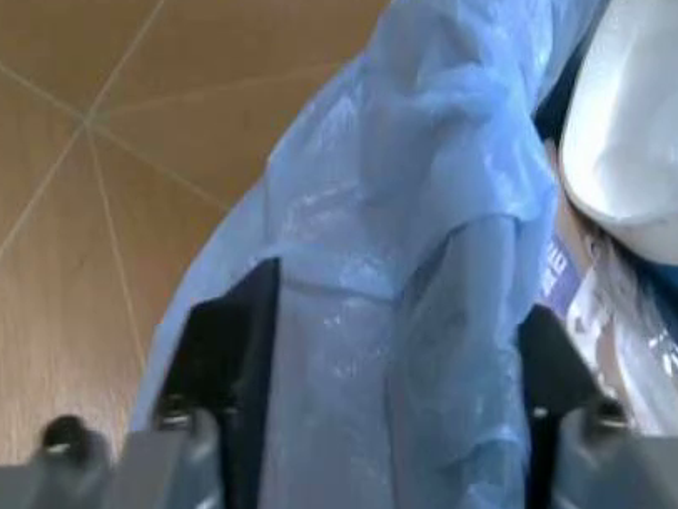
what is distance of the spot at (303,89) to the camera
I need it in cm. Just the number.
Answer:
42.7
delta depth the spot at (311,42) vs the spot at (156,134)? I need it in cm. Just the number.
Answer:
7.0
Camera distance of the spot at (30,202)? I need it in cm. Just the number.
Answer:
33.4
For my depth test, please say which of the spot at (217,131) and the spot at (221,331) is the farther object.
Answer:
spot at (217,131)
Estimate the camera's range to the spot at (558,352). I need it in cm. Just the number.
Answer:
10.7
